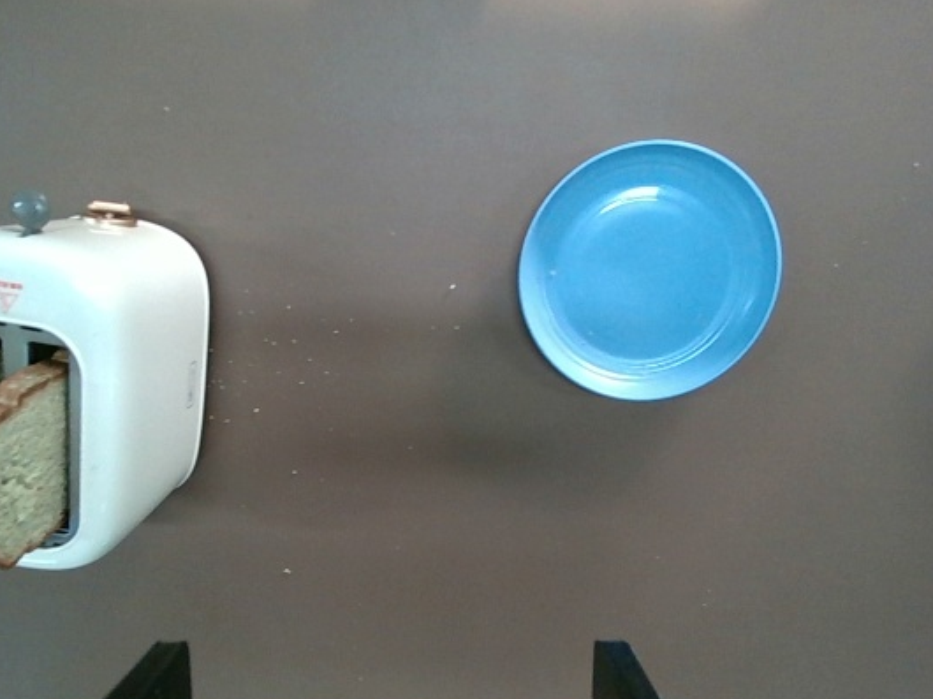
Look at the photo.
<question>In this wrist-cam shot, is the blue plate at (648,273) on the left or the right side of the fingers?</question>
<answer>right</answer>
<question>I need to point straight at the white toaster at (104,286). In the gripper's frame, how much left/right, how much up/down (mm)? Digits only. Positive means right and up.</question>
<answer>-189, 106</answer>
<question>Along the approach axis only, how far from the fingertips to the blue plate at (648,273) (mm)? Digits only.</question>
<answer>387</answer>
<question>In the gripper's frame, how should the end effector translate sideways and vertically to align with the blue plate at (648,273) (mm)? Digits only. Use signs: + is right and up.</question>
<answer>177, 124</answer>
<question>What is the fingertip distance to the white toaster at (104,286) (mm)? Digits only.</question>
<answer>332</answer>
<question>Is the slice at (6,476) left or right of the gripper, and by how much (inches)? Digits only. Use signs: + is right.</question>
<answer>-9.1</answer>
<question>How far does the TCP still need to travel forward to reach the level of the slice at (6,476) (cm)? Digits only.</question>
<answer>21.4</answer>
